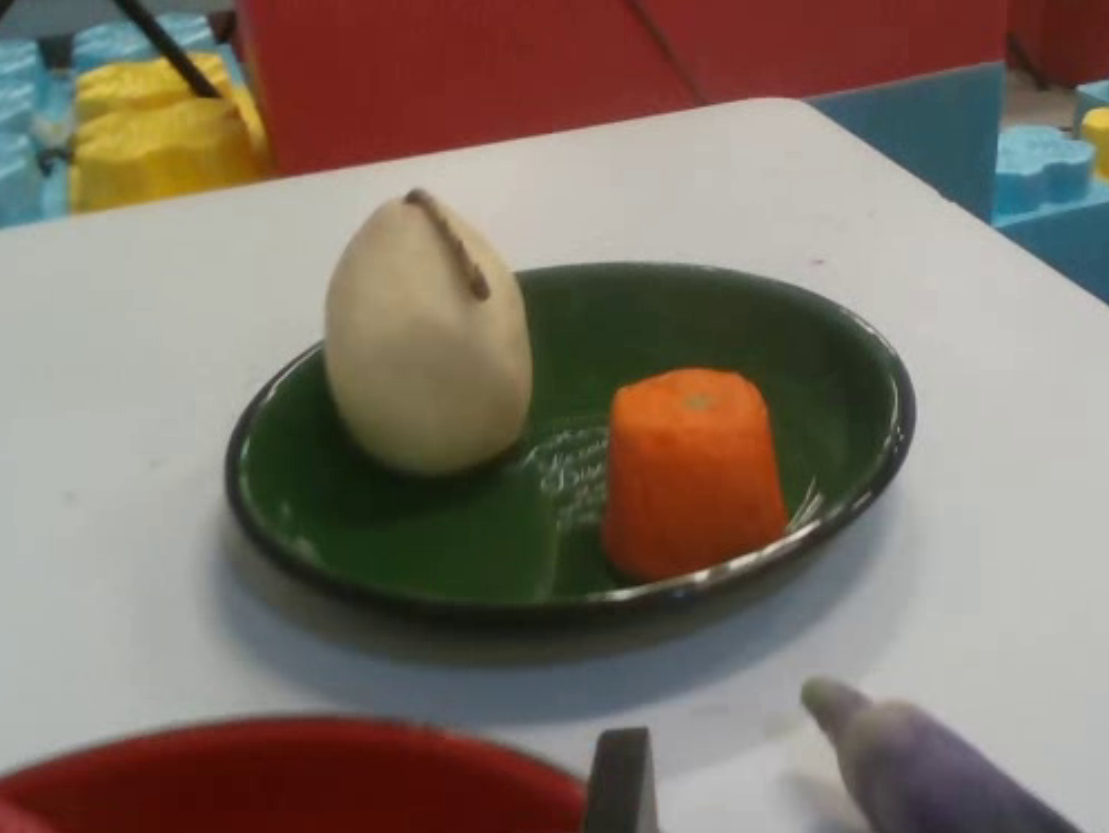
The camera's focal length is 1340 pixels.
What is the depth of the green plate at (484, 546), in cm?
41.8
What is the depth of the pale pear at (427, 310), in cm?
43.2
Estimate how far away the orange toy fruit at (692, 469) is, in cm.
40.1
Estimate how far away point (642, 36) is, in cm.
100.1
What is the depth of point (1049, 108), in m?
2.500
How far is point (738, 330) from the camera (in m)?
0.512
